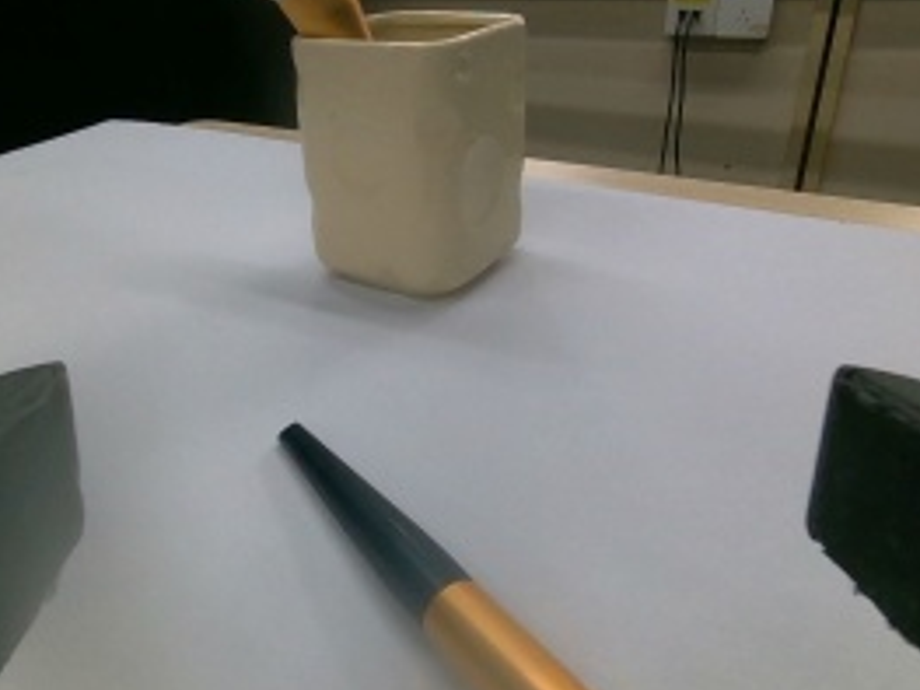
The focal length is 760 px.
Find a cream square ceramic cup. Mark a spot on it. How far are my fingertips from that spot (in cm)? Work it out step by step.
Where the fingertips would meet: at (433, 383), depth ≈ 11.2 cm
Cream square ceramic cup: at (407, 96), depth ≈ 28.9 cm
Forward = object depth - fingertip depth = 28.9 - 11.2 = 17.7 cm
Right of the fingertips ≈ 0.4 cm
Down from the fingertips ≈ -9.8 cm
Distance = sqrt(forward^2 + right^2 + down^2) = sqrt(17.7^2 + 0.4^2 + (-9.8)^2) = 20.2 cm
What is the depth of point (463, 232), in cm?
32.1
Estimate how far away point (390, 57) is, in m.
0.285
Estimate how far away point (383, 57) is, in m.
0.287
